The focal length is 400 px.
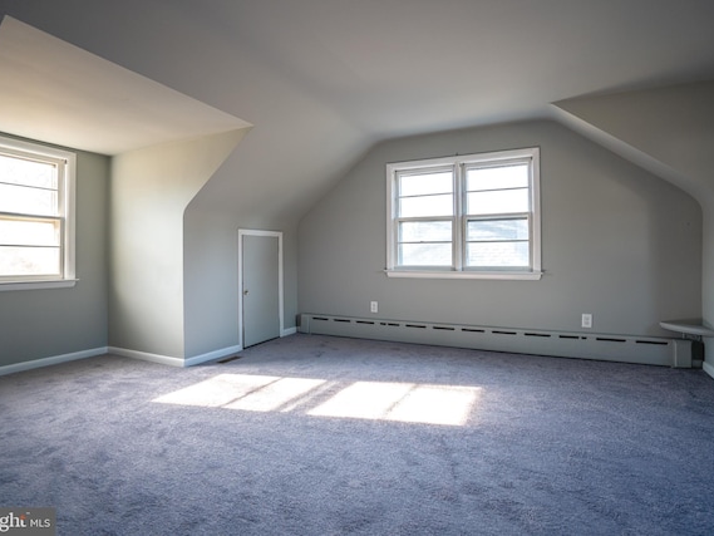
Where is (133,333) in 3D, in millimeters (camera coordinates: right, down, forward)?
(-2446, 717, 4434)

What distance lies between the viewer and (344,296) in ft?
17.6

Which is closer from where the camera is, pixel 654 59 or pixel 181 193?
pixel 654 59

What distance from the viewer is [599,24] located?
2.40m

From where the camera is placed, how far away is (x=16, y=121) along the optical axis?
3.41 m

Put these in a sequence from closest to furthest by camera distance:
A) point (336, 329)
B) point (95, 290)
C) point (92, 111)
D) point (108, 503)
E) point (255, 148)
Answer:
point (108, 503) → point (92, 111) → point (255, 148) → point (95, 290) → point (336, 329)

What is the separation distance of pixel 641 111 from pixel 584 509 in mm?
3265

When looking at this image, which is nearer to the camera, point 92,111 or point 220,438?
point 220,438

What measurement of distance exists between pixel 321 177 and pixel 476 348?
110 inches

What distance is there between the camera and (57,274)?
4.23 metres

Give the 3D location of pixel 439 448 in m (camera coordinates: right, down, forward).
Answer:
(0.48, 1.04, 2.26)

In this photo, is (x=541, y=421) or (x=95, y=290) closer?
(x=541, y=421)

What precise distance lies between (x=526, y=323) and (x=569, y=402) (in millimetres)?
1482

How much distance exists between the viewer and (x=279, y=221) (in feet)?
17.4

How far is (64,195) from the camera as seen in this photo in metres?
4.25

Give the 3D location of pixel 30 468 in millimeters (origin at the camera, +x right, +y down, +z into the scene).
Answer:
(-1702, 1050, 2130)

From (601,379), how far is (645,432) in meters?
1.06

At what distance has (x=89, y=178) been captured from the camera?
4451 millimetres

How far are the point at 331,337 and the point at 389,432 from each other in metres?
2.92

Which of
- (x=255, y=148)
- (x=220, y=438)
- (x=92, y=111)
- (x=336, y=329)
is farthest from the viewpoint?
(x=336, y=329)

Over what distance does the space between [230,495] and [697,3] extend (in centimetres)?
359

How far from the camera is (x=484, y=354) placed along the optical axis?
14.2 ft

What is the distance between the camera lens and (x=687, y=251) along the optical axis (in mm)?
3677
